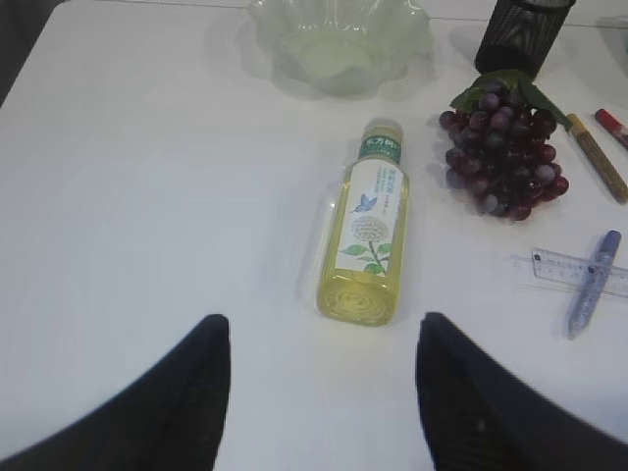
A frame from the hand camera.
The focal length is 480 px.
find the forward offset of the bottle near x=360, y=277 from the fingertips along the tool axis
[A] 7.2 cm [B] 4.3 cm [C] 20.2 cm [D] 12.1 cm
C
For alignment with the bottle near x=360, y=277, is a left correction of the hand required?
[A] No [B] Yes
A
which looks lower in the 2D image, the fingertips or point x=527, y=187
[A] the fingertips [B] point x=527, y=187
A
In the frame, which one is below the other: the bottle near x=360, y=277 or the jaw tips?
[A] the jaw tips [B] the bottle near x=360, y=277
A
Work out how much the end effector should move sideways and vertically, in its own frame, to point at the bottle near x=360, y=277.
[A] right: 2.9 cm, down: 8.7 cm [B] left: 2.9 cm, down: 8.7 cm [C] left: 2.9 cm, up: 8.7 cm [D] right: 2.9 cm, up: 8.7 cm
A
